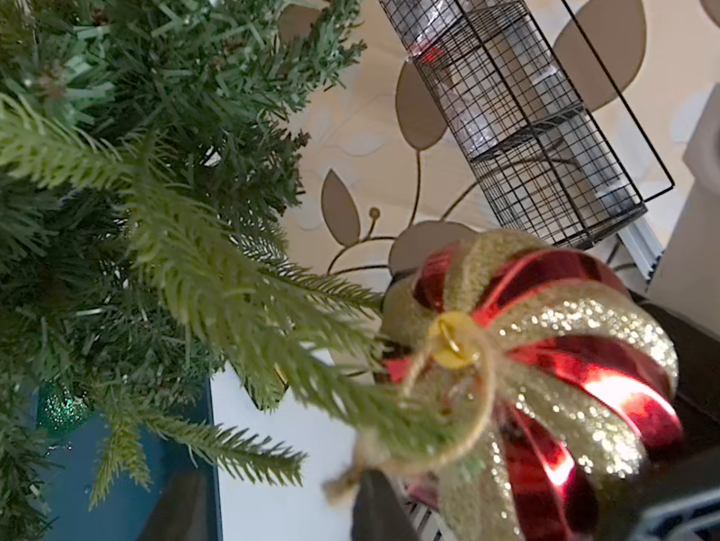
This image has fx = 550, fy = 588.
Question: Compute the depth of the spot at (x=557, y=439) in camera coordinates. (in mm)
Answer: 136

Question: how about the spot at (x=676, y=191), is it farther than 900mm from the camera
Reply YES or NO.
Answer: NO.

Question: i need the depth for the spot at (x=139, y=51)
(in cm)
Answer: 16.7

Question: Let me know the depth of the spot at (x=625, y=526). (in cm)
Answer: 13.9

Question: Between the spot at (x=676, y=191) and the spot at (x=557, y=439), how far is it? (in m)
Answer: 0.613

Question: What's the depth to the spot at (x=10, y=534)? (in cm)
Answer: 23.9

